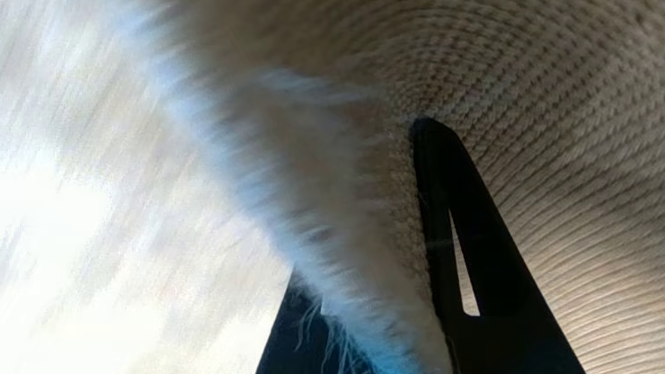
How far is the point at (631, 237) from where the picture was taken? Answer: 6.6 inches
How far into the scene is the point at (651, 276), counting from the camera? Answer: 6.8 inches
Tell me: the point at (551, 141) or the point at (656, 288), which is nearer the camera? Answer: the point at (551, 141)
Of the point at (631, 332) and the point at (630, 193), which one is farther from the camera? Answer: the point at (631, 332)
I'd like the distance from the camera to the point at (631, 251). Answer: 6.7 inches
